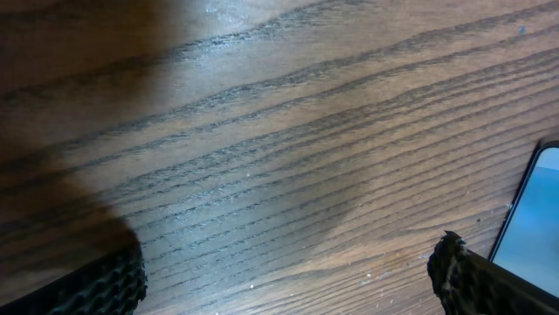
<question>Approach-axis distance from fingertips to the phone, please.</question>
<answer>85 mm</answer>
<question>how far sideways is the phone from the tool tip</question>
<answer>Right by 173 mm</answer>
